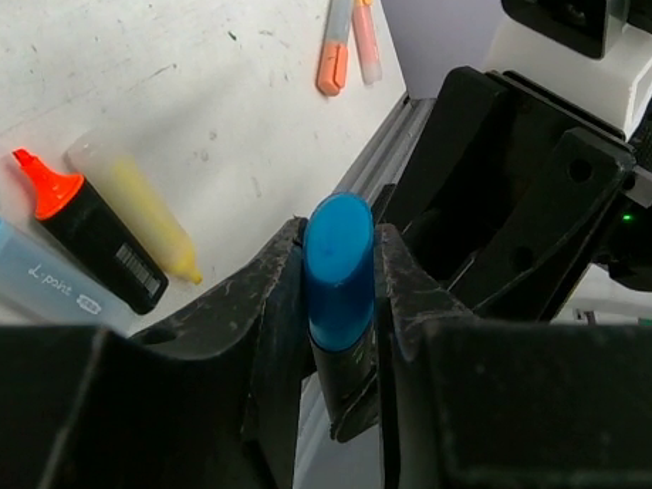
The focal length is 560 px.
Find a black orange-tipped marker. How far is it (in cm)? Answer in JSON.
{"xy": [71, 209], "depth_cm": 23.7}
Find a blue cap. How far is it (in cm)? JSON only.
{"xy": [340, 226], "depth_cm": 13.2}
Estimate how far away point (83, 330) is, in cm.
3.4
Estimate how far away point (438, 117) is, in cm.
19.8
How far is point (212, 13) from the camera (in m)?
0.357
